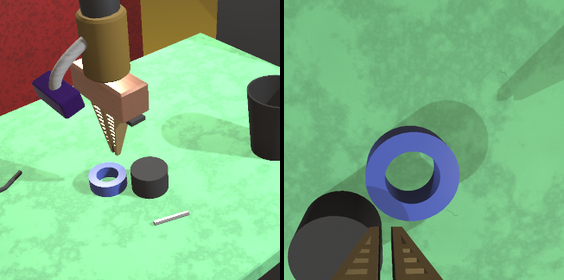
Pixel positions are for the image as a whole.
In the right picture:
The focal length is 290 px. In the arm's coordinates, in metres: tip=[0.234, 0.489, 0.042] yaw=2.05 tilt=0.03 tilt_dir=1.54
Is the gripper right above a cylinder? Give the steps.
Cylinder: at (330, 234)
Where the gripper would land: (383, 190)
Gap right in the picture ≈ -0.029 m
Gap up in the picture ≈ -0.020 m
Picture right, in the arm's axes = (cos(yaw), sin(yaw)) = (cos(2.05), sin(2.05)) = (-0.461, 0.887)
Picture up, in the arm's axes = (-sin(yaw), cos(yaw)) = (-0.887, -0.461)
Move = gap right × picture right + gap up × picture up = -0.029 × (-0.461, 0.887) + (-0.020) × (-0.887, -0.461) = (0.031, -0.017) m
Target = tip + move = (0.234, 0.489) + (0.031, -0.017) = (0.265, 0.472) m
Length of the move = √(0.031² + (-0.017)²) = 0.035 m
Lined up (within 0.02 m)? 0.035 ≥ 0.02, so no
